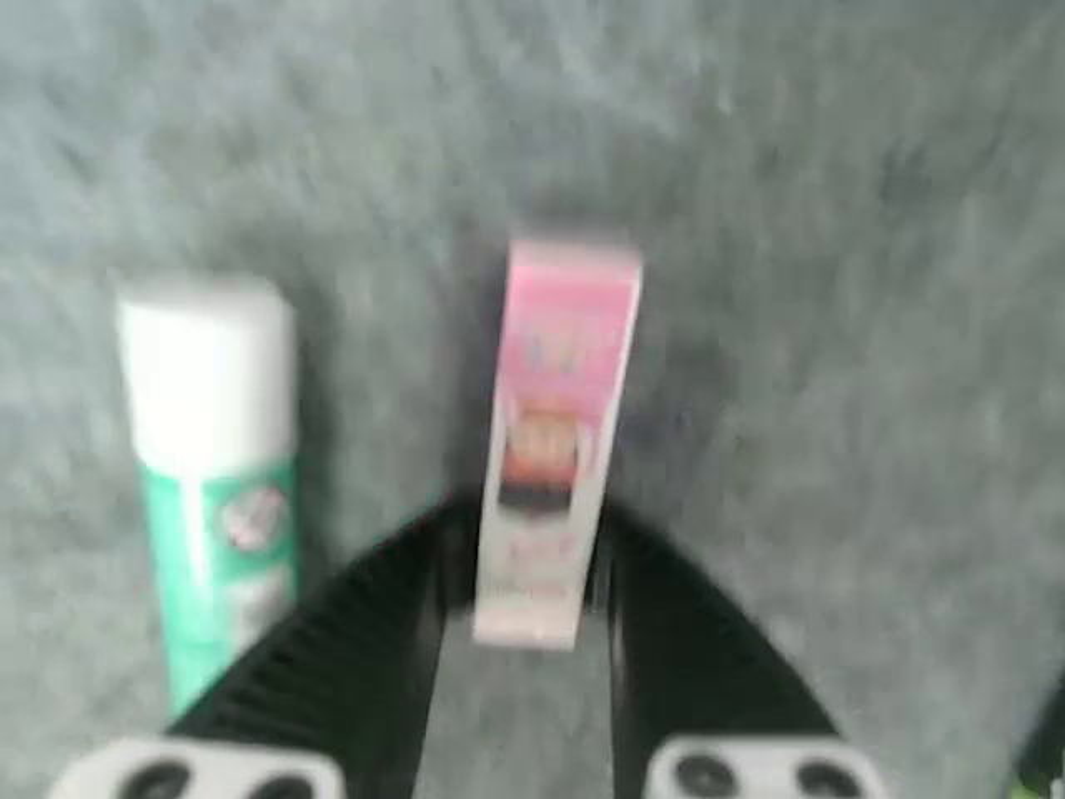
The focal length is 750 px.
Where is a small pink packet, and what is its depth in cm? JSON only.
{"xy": [571, 292], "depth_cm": 8.9}
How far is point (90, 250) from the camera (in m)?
0.10
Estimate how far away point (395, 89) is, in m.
0.10
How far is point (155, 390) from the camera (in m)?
0.10
